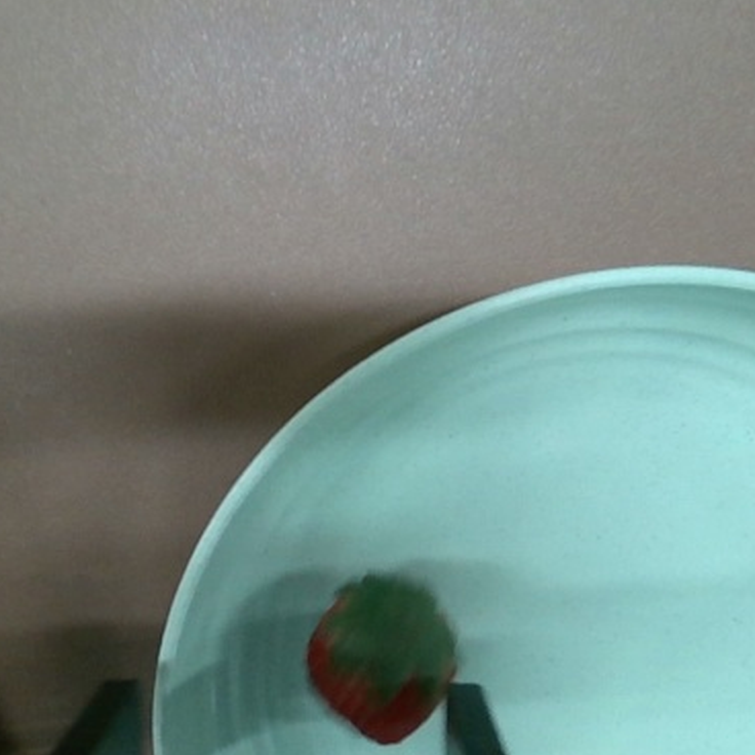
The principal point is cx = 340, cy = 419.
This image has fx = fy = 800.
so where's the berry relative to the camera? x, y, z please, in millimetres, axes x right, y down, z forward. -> 9, 49, 163
